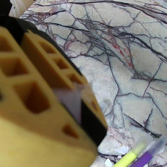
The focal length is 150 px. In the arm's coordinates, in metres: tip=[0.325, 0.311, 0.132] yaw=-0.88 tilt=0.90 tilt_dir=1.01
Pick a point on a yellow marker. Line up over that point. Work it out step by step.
Yellow marker: pixel (124, 159)
Spot straight below the gripper: (79, 164)
Gap right in the image ≈ 0.024 m
Gap up in the image ≈ -0.011 m (as if seen from straight overhead; perspective puts the point's pixel above the landing spot)
Image right, in the arm's axes = (cos(yaw), sin(yaw)) = (cos(-0.88), sin(-0.88)) = (0.637, -0.771)
Image up, in the arm's axes = (-sin(yaw), cos(yaw)) = (0.771, 0.637)
Move = gap right * image right + gap up * image up = 0.024 * (0.637, -0.771) + (-0.011) * (0.771, 0.637) = (0.007, -0.026) m
New position = tip + move = (0.325, 0.311) + (0.007, -0.026) = (0.332, 0.285) m
Distance to move = sqrt(0.007^2 + (-0.026)^2) = 0.027 m
Lined up to begin with (within 0.02 m)? 0.027 >= 0.02, so no
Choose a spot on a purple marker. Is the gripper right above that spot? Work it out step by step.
Purple marker: pixel (141, 159)
Spot straight below the gripper: (79, 164)
Gap right in the image ≈ 0.050 m
Gap up in the image ≈ -0.014 m (as if seen from straight overhead; perspective puts the point's pixel above the landing spot)
Image right, in the arm's axes = (cos(yaw), sin(yaw)) = (cos(-0.88), sin(-0.88)) = (0.637, -0.771)
Image up, in the arm's axes = (-sin(yaw), cos(yaw)) = (0.771, 0.637)
Move = gap right * image right + gap up * image up = 0.050 * (0.637, -0.771) + (-0.014) * (0.771, 0.637) = (0.021, -0.047) m
New position = tip + move = (0.325, 0.311) + (0.021, -0.047) = (0.346, 0.264) m
Distance to move = sqrt(0.021^2 + (-0.047)^2) = 0.051 m
Lined up (within 0.02 m)? 0.051 >= 0.02, so no
